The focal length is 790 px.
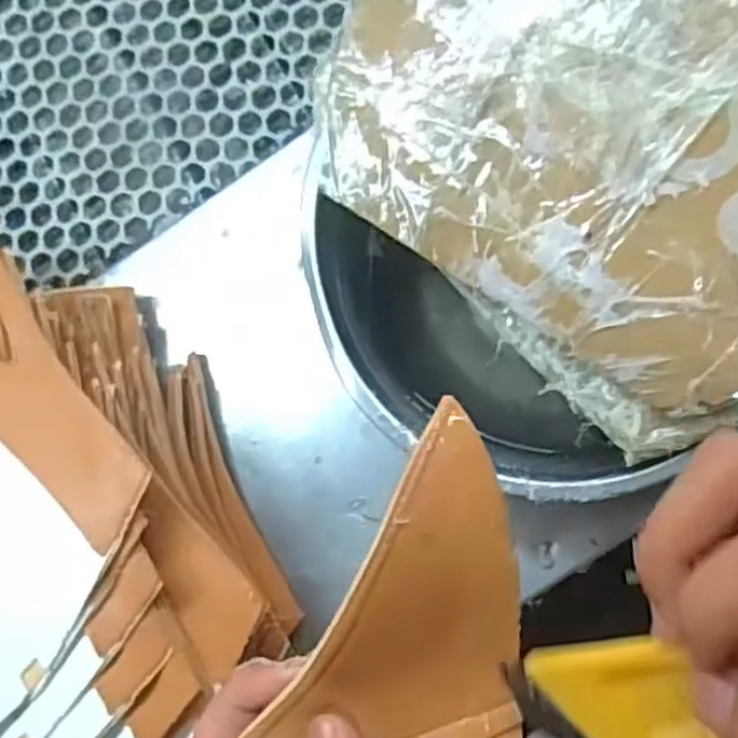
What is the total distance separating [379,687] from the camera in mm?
230

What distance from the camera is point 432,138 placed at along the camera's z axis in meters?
0.31

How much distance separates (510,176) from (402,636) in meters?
0.17

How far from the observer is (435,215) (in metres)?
0.31

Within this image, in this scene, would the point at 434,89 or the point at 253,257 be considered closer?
the point at 434,89

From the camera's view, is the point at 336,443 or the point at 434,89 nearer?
the point at 434,89

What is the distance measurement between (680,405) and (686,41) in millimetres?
131

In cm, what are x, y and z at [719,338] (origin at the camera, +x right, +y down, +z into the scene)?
(12.5, -1.1, 26.9)

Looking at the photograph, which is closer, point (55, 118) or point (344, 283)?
point (344, 283)

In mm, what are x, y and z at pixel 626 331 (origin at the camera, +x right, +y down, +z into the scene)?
(94, -13, 280)

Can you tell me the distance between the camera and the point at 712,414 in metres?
0.27

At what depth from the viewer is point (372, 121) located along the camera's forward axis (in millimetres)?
320

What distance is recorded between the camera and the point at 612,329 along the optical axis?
28.1cm

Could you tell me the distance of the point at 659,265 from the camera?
0.28m

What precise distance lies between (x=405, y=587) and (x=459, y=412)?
0.06 meters

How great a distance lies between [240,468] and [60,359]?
8.8cm

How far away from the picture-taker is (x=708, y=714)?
0.17m

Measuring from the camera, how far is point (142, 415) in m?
0.37

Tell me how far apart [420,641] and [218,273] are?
0.24 metres

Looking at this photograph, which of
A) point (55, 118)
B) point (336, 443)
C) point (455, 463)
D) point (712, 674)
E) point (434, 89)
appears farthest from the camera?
point (55, 118)

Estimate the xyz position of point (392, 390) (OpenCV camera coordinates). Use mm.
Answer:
(11, 10, 326)

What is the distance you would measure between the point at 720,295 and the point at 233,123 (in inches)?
10.77

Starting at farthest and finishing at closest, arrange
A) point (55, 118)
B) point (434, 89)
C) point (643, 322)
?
point (55, 118), point (434, 89), point (643, 322)
